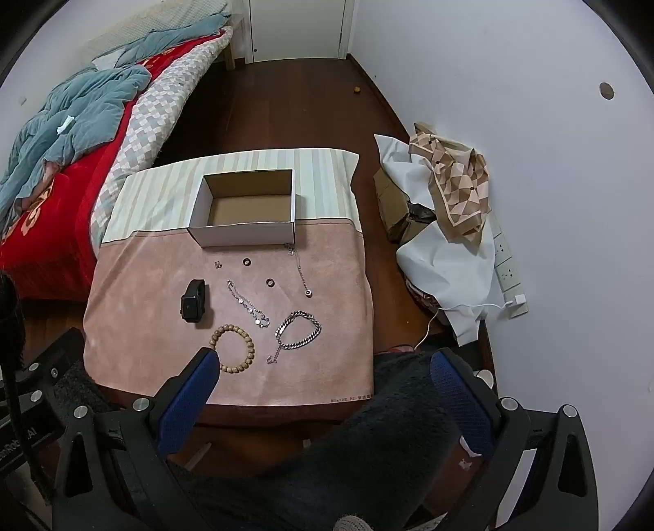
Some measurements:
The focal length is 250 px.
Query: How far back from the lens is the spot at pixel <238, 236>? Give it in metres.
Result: Around 0.408 m.
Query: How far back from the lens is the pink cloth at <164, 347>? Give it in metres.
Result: Around 0.359 m.
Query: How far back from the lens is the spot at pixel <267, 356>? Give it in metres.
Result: Around 0.375 m.
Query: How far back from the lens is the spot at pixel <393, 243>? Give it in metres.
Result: Around 0.985 m.
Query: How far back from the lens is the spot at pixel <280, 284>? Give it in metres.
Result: Around 0.419 m.
